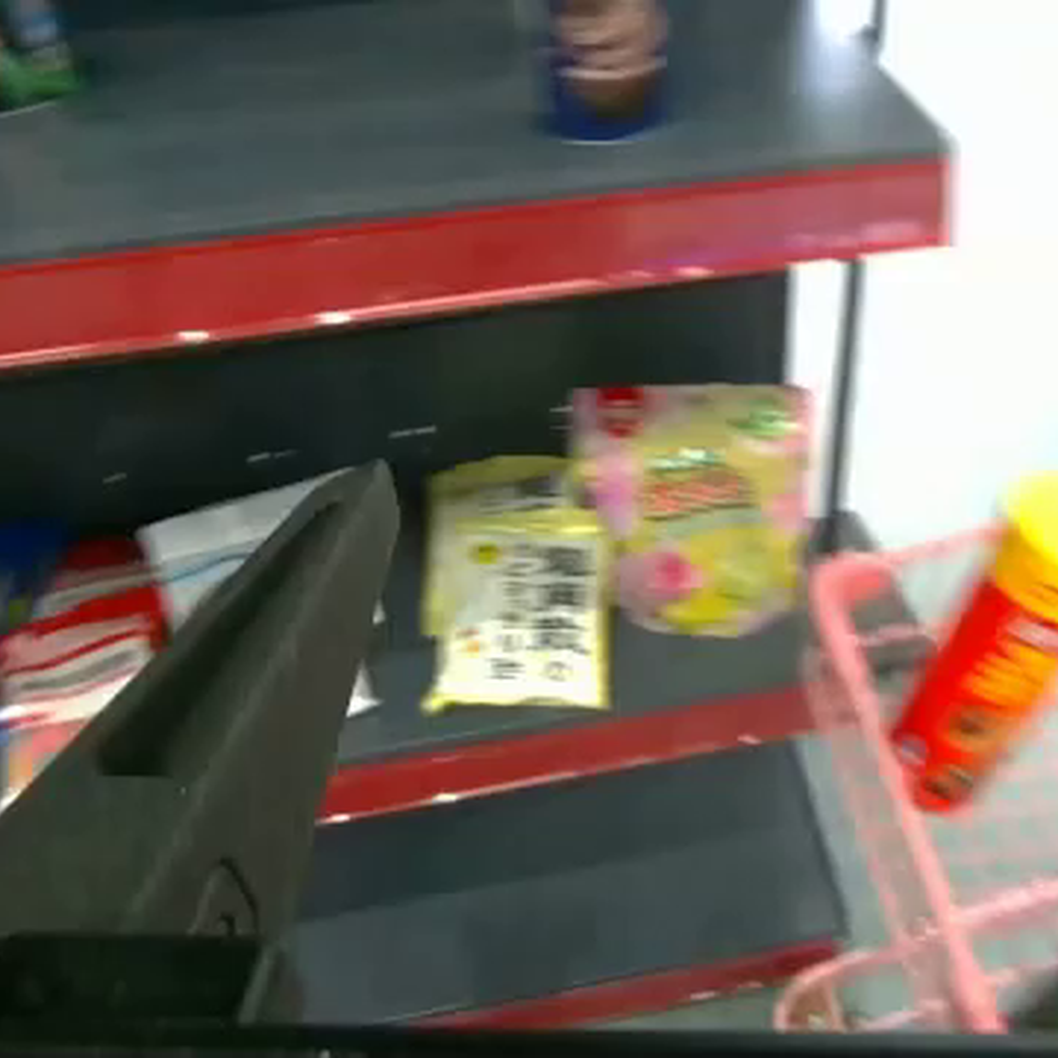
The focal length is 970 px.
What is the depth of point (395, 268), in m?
0.402
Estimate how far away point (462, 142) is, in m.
0.440
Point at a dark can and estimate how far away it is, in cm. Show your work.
Location: (603, 69)
Opposite edges: (545, 70), (665, 70)
Apparent span = 665 - 545 = 120 px
True span ≈ 5.1 cm
Distance = focal length × true span / apparent span = 970 × 5.1 / 120 = 41.2 cm
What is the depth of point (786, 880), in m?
1.005
